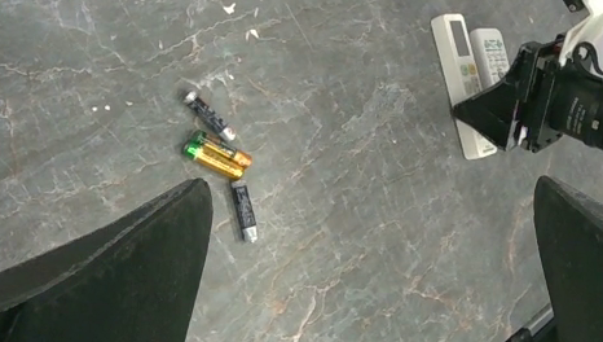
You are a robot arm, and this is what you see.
**depth of the spot at (353, 337)
Answer in centimetres.**
44.1

**So how far is the spot at (417, 188) from the spot at (201, 165)? Answer in centimetres.**
21.2

**Which is the more faraway one, the spot at (498, 182) or the spot at (264, 245)?**
spot at (498, 182)

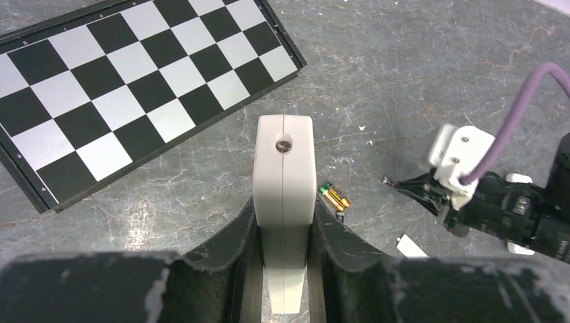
**depth of the spot at (249, 116)
Answer in centimetres.**
36.7

**So how far is the spot at (243, 39) from the spot at (541, 241)? Answer in centimetres.**
35.8

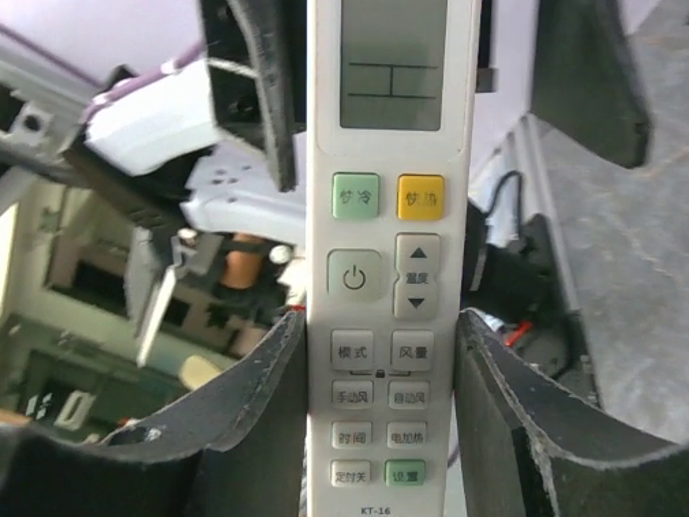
**depth of the spot at (187, 231)
Answer in centimetres.**
54.5

**So how far is the spot at (187, 231) from the spot at (624, 263)? Answer in centimetres.**
37.6

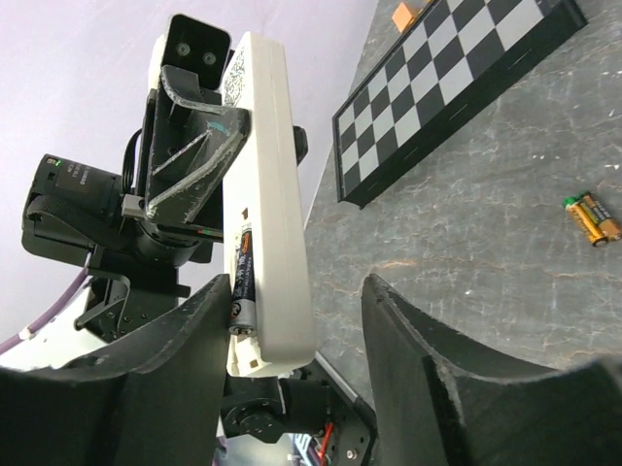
**depth of the spot at (223, 25)
Answer in centimetres.**
67.2

**So how far is the spot at (89, 174) from the spot at (437, 371)? Answer in centimetres.**
29.4

